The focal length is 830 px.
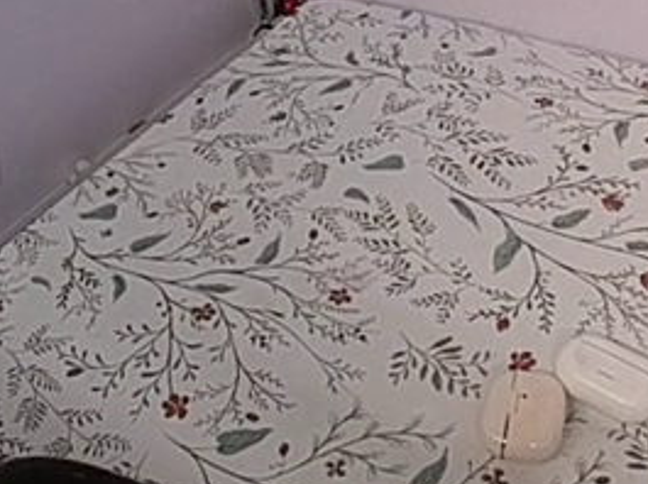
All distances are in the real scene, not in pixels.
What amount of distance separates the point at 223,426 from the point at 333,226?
0.175 meters

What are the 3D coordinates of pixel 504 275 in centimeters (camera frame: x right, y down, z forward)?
(11.7, 2.2, 53.2)

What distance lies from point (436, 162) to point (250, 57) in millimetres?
248

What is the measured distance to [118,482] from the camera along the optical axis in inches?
4.73

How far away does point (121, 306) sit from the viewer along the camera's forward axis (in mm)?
564

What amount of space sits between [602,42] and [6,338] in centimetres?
54.1

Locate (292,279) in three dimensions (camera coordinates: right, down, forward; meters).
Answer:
(-0.021, 0.025, 0.561)

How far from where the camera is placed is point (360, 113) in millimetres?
684

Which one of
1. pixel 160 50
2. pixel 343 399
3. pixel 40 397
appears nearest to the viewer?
pixel 343 399

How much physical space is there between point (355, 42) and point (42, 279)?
0.362m

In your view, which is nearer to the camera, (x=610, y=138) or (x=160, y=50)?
(x=610, y=138)

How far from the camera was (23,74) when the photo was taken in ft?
2.230

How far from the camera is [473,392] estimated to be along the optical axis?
474 millimetres

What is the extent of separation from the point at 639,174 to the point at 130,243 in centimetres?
37.8

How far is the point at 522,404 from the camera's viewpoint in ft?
1.423

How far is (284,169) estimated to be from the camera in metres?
0.646

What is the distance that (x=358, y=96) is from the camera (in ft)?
2.306

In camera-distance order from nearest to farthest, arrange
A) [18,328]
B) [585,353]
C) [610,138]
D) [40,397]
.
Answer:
[585,353], [40,397], [18,328], [610,138]

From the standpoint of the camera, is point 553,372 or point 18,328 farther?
point 18,328

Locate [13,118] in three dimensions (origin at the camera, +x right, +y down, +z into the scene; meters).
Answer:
(-0.270, -0.107, 0.686)

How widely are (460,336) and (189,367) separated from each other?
16.9 centimetres

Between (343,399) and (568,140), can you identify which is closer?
(343,399)

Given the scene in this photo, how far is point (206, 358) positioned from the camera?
1.710ft
